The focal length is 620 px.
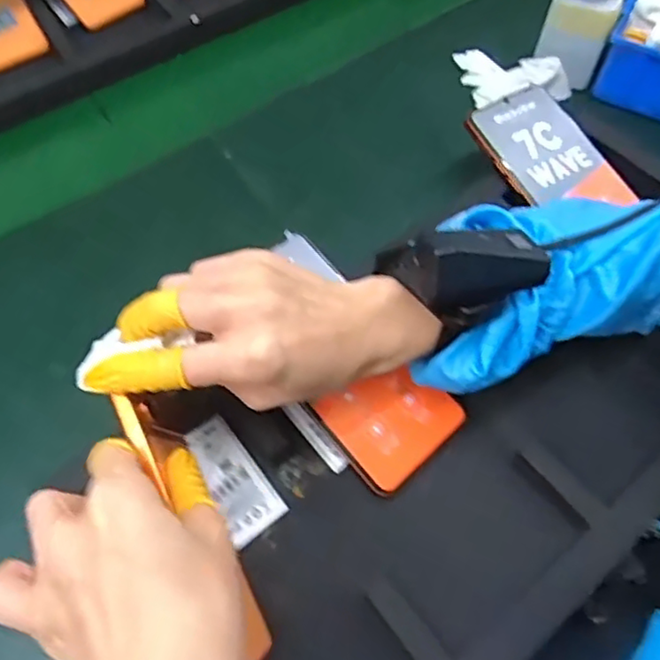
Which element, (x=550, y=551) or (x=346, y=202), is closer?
(x=550, y=551)

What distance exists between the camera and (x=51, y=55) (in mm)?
572

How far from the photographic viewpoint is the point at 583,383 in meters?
0.409

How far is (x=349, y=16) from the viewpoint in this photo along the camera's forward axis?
1.963 feet

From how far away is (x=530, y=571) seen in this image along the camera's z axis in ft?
1.144

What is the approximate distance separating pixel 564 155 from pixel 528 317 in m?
0.189

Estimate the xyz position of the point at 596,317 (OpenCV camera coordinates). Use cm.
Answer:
(14.2, -0.9, 34.2)

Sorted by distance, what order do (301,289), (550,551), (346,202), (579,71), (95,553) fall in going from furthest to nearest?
(579,71)
(346,202)
(550,551)
(301,289)
(95,553)

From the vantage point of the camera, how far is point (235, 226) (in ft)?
1.570

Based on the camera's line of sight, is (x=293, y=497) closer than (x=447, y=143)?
Yes

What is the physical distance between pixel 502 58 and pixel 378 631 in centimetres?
47.4

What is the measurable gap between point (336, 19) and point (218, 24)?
0.120 meters

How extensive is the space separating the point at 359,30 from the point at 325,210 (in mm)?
246

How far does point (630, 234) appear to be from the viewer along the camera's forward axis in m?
0.340

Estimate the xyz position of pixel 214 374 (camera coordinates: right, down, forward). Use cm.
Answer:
(-5.4, 1.9, 28.6)

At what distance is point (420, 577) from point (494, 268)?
6.68 inches

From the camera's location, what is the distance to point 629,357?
1.357 ft

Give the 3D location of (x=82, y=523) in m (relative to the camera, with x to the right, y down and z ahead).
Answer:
(-0.095, 0.072, 0.241)

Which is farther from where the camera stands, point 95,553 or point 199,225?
point 199,225

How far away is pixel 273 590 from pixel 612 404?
9.01 inches

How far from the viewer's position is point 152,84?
55.8 centimetres

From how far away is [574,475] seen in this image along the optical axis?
36.7 centimetres

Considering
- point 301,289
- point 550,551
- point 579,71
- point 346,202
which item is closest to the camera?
point 301,289
